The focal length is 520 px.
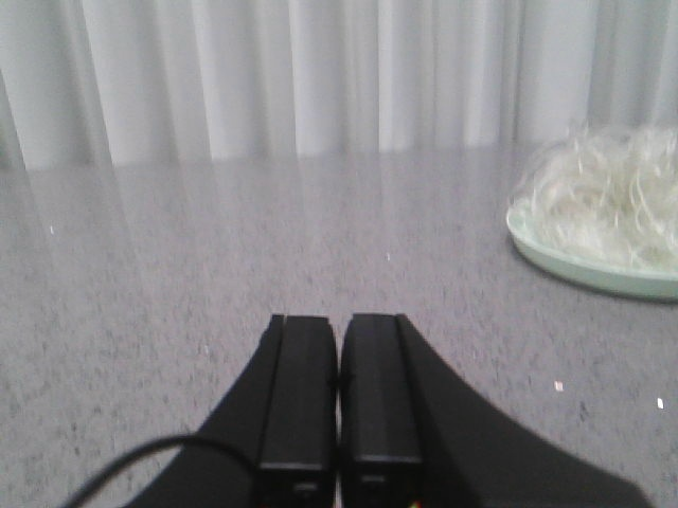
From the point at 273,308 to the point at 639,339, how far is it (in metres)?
0.219

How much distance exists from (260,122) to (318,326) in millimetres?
737

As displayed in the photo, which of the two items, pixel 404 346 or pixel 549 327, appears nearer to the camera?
pixel 404 346

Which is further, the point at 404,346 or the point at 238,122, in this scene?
the point at 238,122

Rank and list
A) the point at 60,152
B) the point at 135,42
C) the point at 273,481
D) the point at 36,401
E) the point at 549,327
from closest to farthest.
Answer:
the point at 273,481
the point at 36,401
the point at 549,327
the point at 135,42
the point at 60,152

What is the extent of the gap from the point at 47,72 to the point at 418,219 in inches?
24.40

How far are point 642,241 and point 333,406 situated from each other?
0.313m

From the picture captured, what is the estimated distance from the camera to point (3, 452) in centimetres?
23.9

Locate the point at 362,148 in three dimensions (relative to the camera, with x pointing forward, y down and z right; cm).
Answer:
(81.4, -12.8, 3.6)

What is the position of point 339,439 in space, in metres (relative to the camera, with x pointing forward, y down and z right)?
(0.083, 0.033, 0.000)

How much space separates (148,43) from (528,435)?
82.0 centimetres

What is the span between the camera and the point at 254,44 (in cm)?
77.0

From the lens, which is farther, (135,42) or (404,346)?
(135,42)

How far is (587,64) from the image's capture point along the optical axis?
750 millimetres

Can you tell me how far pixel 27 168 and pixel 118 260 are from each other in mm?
491

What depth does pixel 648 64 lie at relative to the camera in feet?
2.499

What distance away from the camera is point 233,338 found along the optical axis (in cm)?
31.8

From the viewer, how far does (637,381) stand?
0.851 feet

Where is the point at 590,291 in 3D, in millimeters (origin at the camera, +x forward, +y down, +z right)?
(348, 41, 167)

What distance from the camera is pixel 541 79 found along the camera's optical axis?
776mm

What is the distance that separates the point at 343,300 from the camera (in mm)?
354

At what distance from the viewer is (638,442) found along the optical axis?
222 mm

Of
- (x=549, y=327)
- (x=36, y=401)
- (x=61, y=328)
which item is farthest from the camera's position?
(x=61, y=328)
